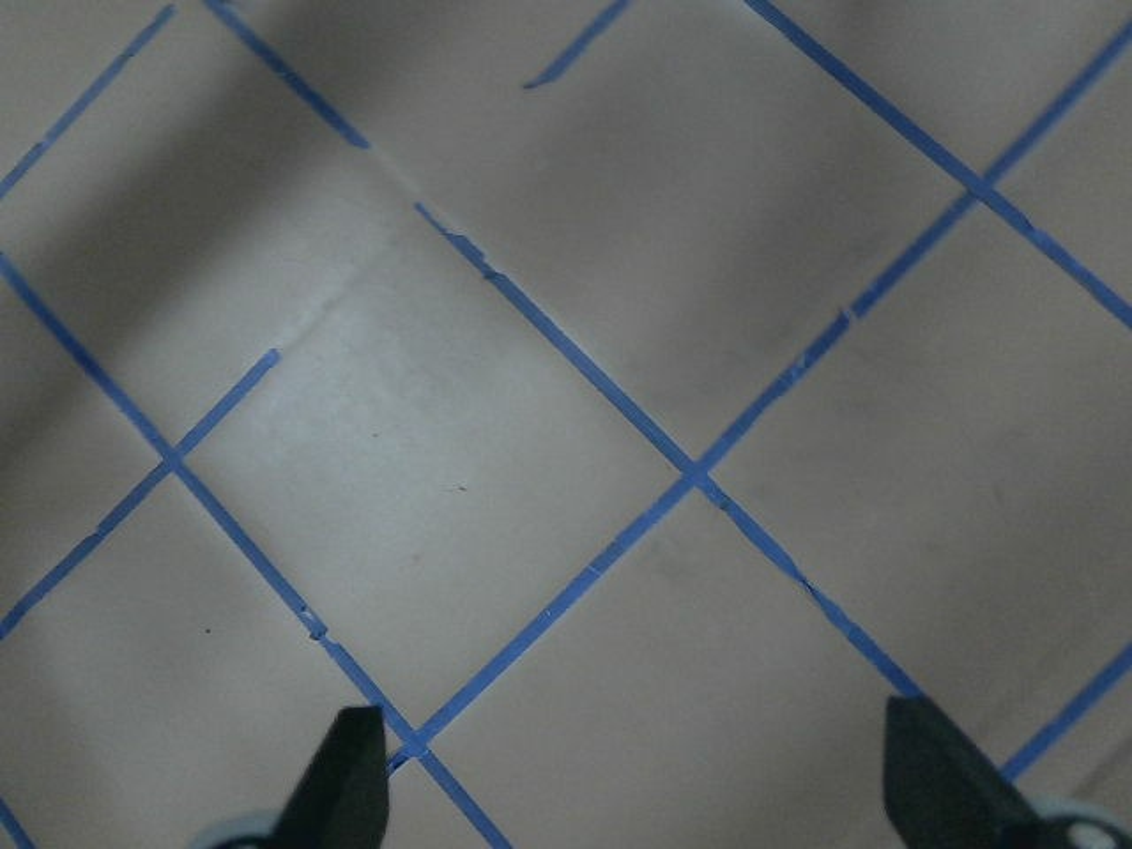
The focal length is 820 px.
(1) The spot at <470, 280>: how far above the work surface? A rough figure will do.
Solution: 0 cm
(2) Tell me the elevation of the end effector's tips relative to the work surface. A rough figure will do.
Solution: 33 cm
